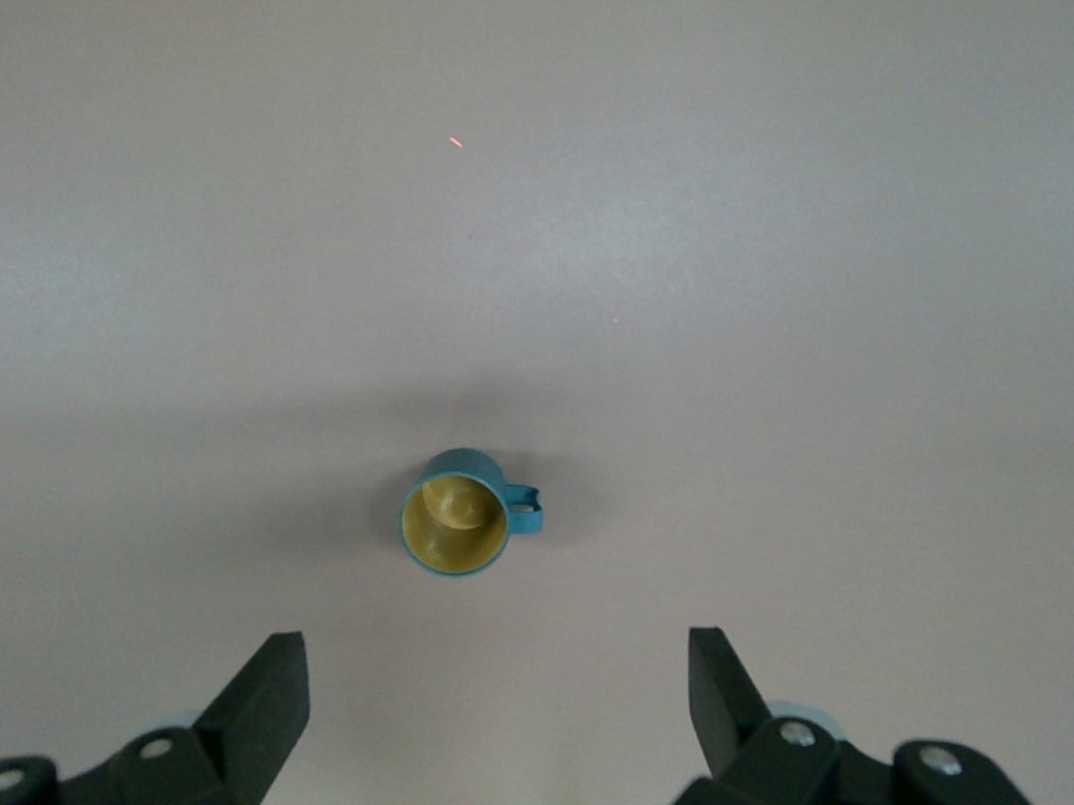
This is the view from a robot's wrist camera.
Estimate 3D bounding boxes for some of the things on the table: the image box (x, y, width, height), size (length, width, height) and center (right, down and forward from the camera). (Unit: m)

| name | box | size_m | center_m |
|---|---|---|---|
| blue mug | [399, 448, 145, 129] | [0.094, 0.091, 0.089] | [-0.058, 0.086, 0.530] |

